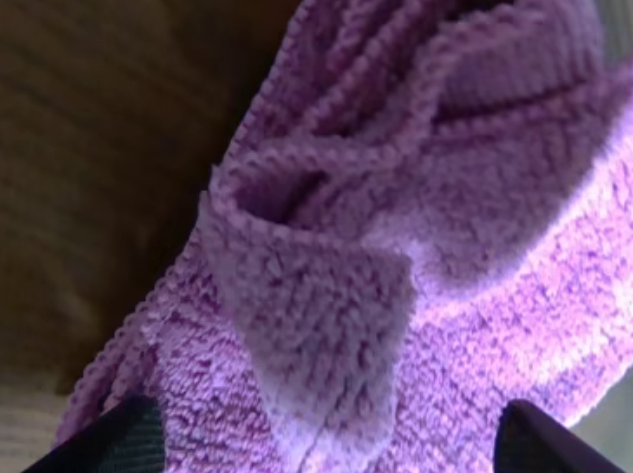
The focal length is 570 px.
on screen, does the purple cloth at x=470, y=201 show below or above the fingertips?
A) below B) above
B)
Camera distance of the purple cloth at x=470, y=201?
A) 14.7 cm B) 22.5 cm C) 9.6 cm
C)
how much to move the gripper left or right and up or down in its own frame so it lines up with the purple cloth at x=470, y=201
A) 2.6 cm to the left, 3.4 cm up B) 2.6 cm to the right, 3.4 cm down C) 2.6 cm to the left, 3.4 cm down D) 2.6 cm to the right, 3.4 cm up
D)
